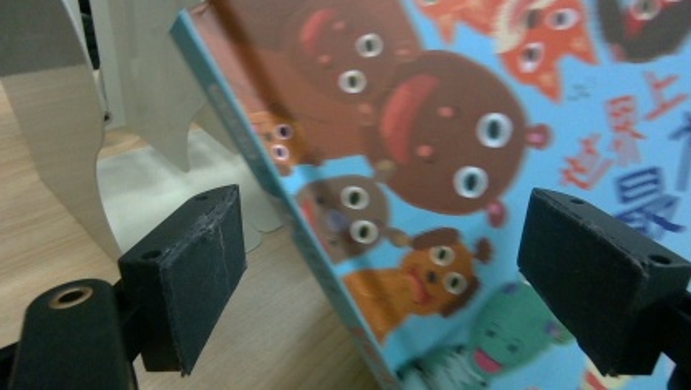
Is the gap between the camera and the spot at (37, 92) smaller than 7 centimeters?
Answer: no
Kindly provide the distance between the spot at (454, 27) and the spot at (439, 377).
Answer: about 10.1 centimeters
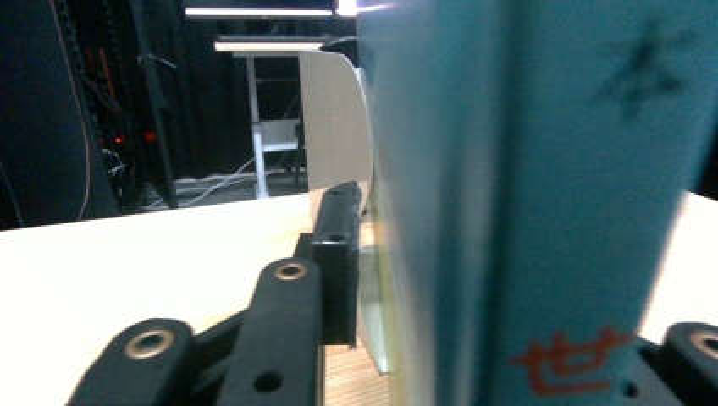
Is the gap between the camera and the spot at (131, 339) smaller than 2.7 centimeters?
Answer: no
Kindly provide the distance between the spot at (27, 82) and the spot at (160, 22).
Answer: about 82.1 centimeters
